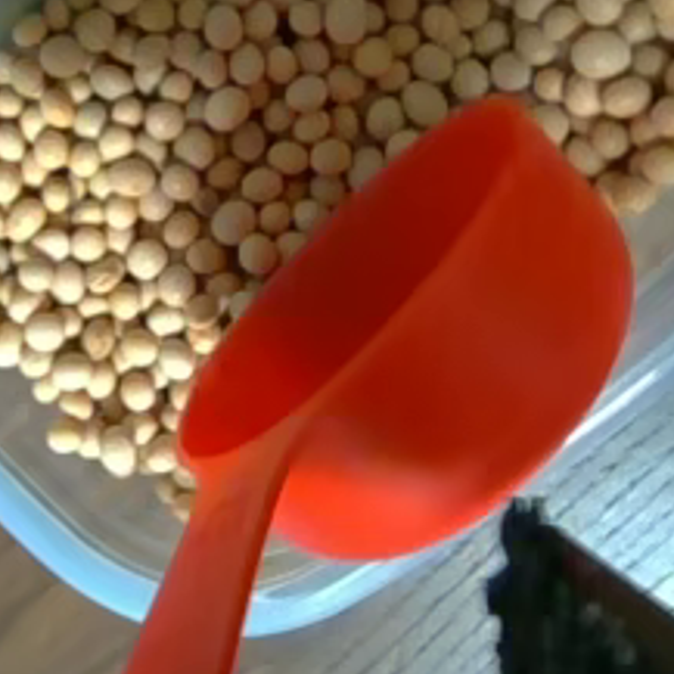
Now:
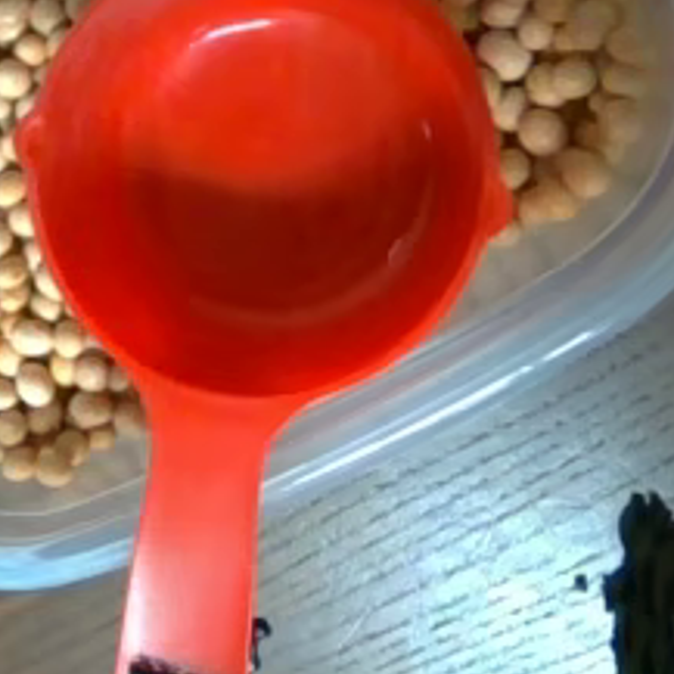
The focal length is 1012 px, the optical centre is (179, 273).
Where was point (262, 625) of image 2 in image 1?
hidden
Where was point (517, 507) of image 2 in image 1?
out of view
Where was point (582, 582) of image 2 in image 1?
out of view
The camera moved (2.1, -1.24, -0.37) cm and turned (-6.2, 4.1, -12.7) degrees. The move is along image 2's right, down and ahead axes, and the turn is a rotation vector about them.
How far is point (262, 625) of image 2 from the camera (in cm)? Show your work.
In image 1: hidden, so can't triangulate
Depth by eye ~ 23.7 cm
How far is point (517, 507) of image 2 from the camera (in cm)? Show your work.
In image 1: out of view, so can't triangulate
Depth by eye ~ 21.3 cm
